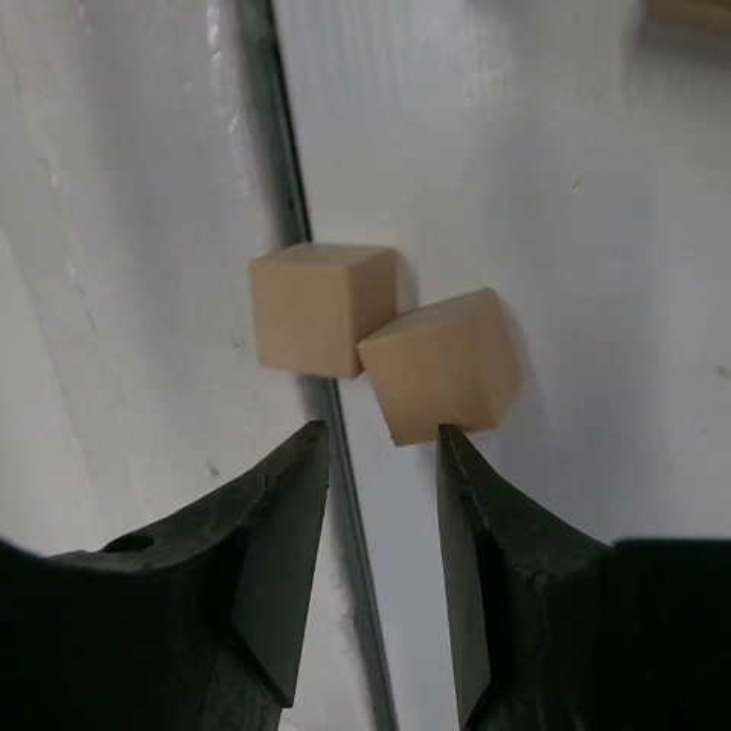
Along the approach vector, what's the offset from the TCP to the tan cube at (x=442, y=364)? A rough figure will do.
That'd be 1 centimetre.
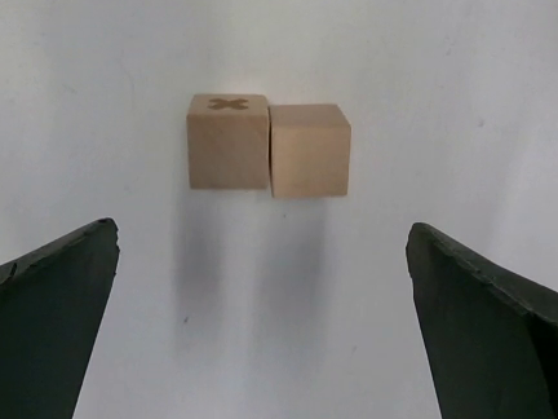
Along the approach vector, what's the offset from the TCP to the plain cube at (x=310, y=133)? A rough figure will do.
That'd be 5 centimetres.
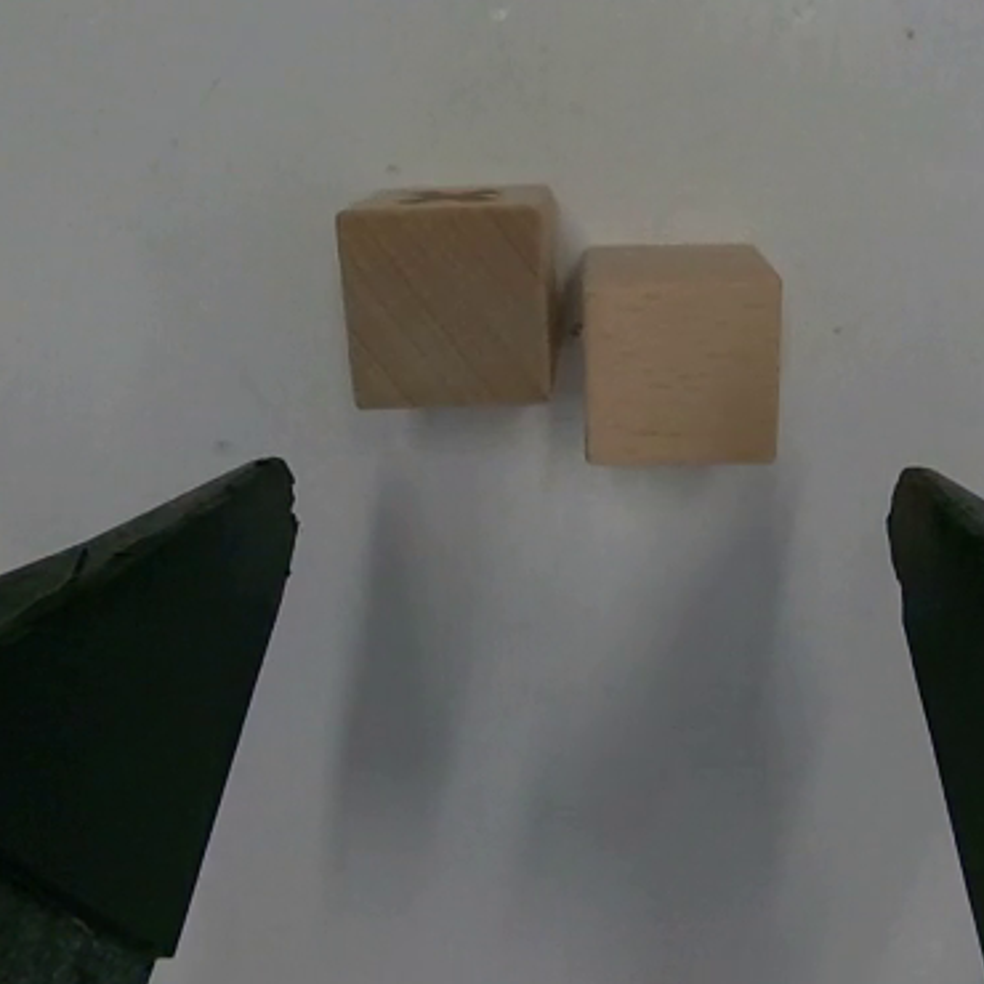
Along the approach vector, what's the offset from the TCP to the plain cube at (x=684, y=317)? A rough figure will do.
That'd be 2 centimetres.
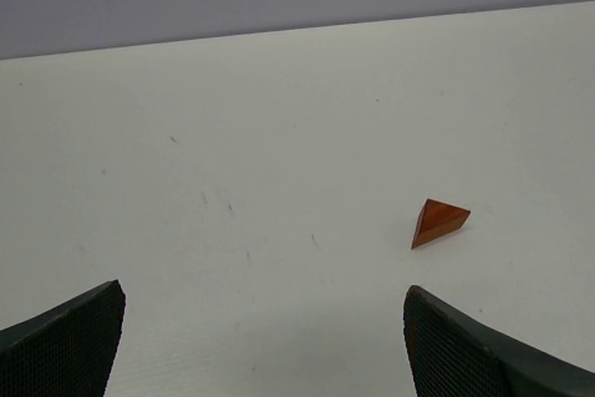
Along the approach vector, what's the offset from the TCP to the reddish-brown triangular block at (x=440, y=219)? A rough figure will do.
That'd be 22 centimetres.
